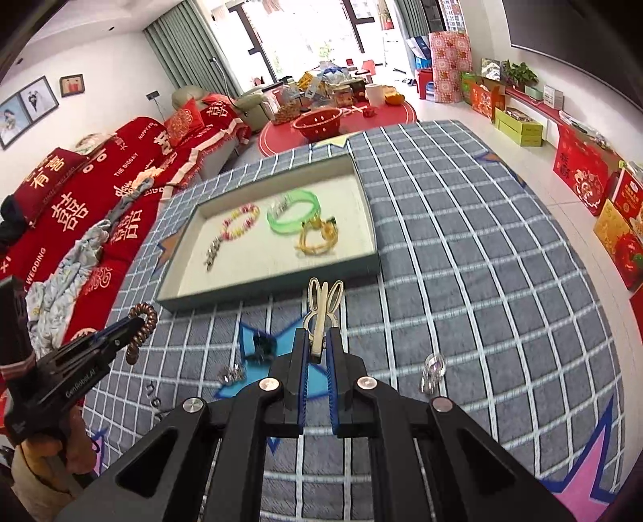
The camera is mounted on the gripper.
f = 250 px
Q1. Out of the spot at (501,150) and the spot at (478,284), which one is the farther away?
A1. The spot at (501,150) is further away.

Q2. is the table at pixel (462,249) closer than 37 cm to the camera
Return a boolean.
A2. true

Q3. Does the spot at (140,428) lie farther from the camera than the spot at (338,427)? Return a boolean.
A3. true

